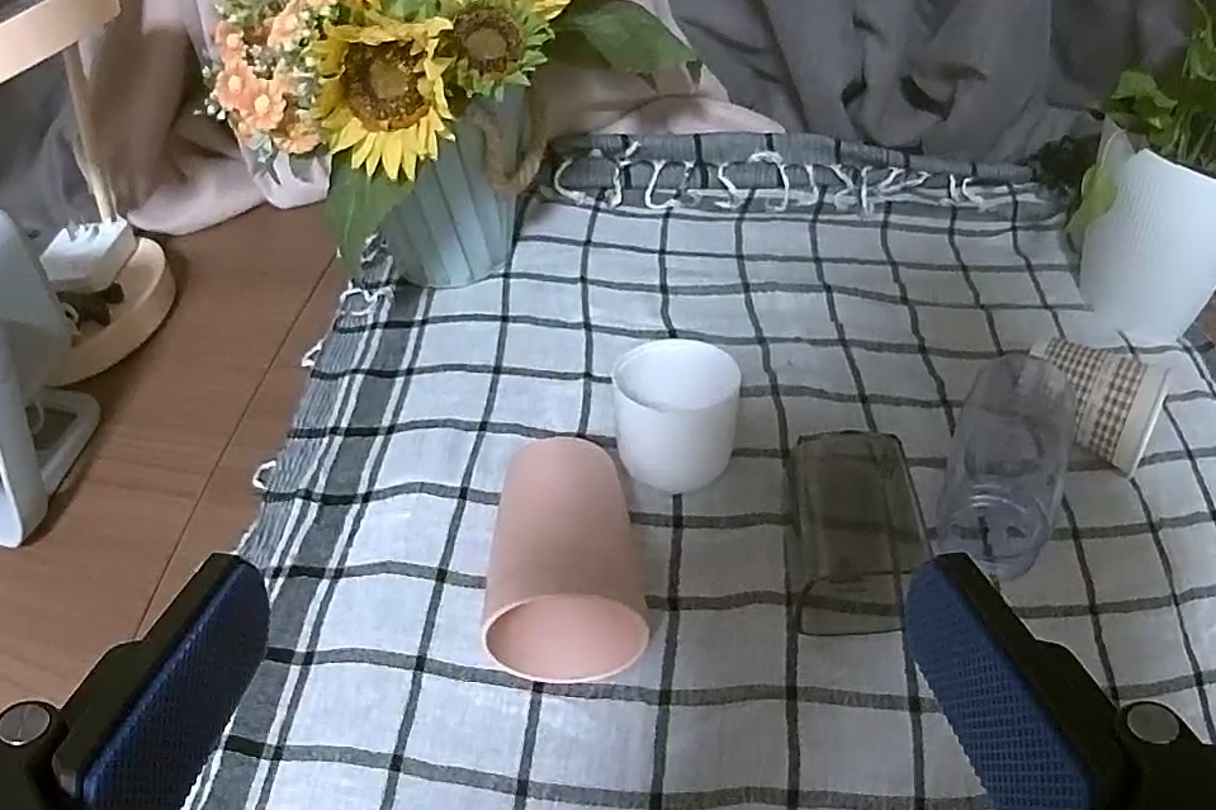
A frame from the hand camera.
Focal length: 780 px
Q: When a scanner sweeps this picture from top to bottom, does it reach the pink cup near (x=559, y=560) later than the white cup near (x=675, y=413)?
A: yes
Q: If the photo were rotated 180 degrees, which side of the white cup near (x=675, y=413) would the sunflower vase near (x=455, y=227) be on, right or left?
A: right
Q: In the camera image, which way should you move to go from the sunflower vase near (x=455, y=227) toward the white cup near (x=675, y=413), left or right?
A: right
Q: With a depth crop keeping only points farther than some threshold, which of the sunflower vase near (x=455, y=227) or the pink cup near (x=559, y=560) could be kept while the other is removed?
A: the sunflower vase
